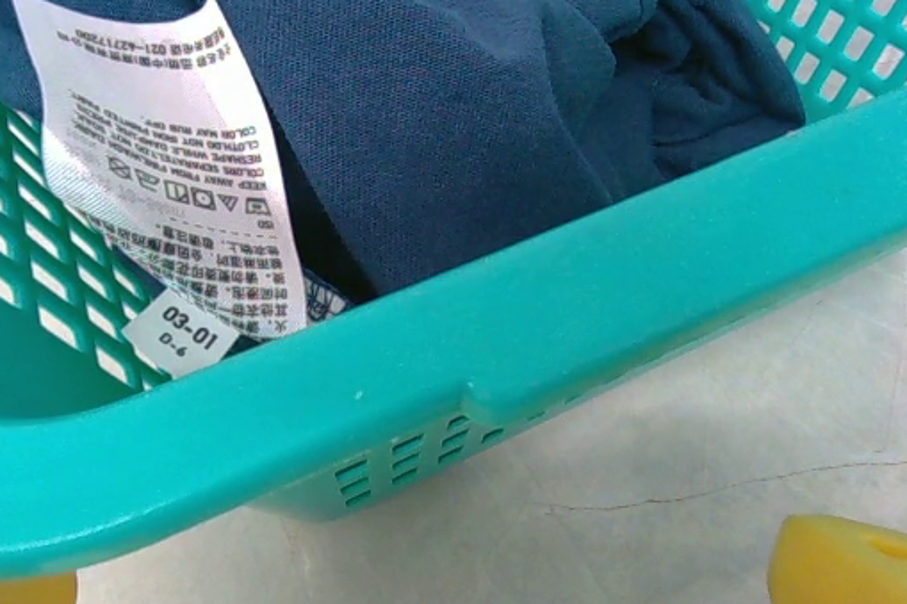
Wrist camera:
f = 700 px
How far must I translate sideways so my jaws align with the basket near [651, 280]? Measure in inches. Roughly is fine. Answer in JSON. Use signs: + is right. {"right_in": 1}
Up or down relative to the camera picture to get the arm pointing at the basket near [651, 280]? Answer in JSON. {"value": "up"}
